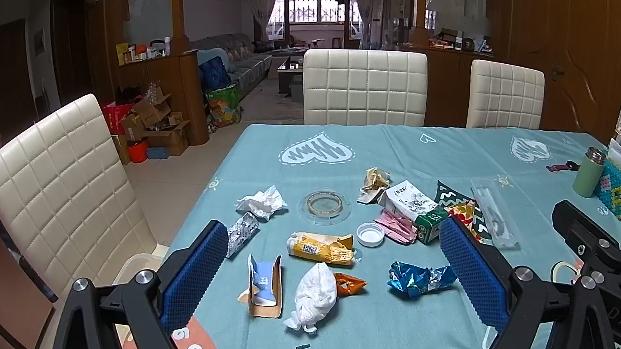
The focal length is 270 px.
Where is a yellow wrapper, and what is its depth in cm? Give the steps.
Position in the image: (321, 245)
Edges: (287, 247), (354, 250)
Size in pixels = sqrt((354 - 287)^2 + (250 - 247)^2) = 67 px
Actual size ≈ 8.8 cm
Distance from the camera = focal length * actual size / size in pixels = 270 * 8.8 / 67 = 35.5 cm
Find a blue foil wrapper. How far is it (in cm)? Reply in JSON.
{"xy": [420, 279], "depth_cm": 26.9}
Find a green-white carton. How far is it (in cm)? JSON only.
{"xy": [414, 206], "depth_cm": 38.5}
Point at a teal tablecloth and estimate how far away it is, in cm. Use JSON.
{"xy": [377, 348], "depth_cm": 21.8}
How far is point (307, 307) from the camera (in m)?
0.24
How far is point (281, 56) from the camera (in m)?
4.86
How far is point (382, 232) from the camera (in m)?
0.37
